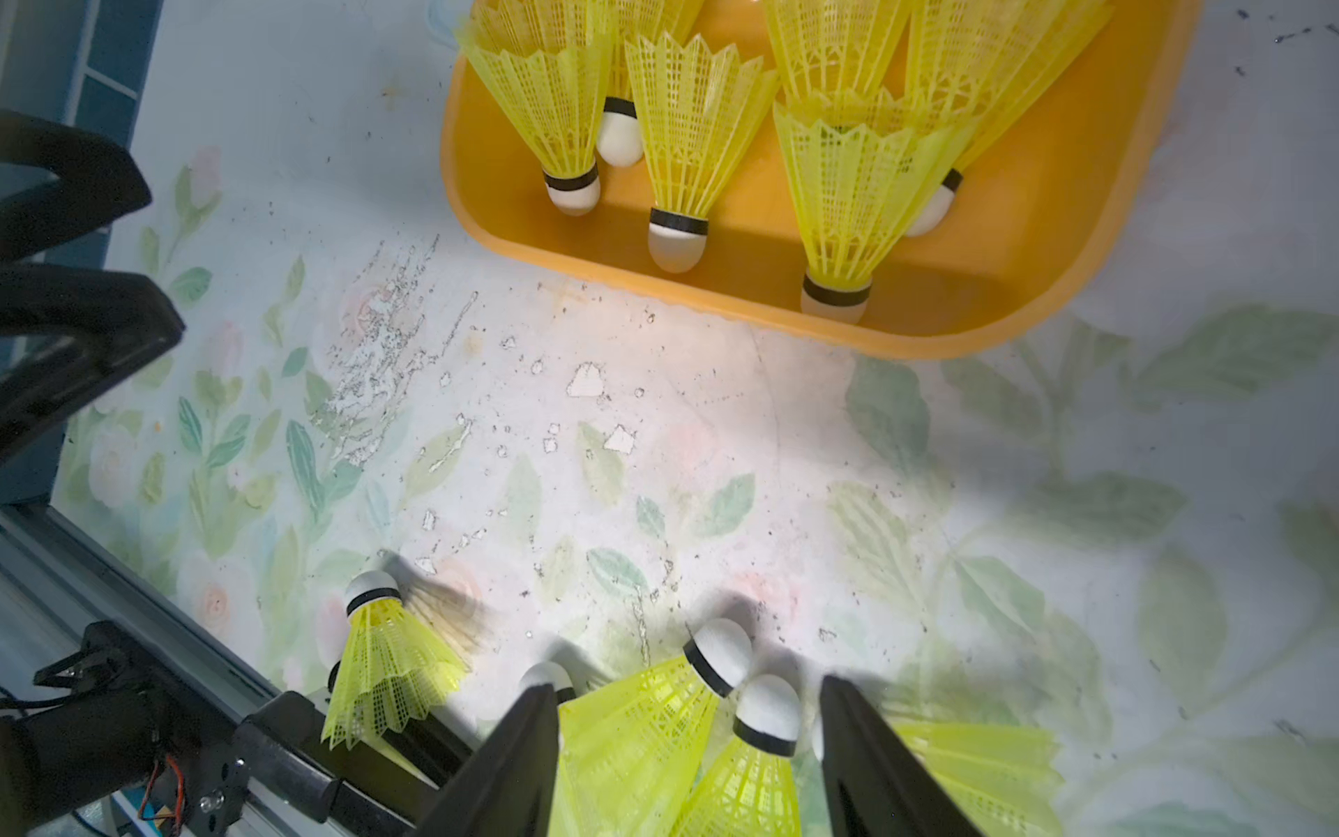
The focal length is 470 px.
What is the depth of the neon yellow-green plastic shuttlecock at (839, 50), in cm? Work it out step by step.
Real size ≈ 4.6 cm
Endpoints: (773, 50), (895, 50)
Size in the image = 895 − 773 = 122 px
Depth = focal length × real size ÷ size in the image = 470 × 4.6 ÷ 122 = 17.7 cm
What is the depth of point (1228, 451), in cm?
16.6
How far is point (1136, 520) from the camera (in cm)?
17.4
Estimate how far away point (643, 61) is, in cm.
18.0
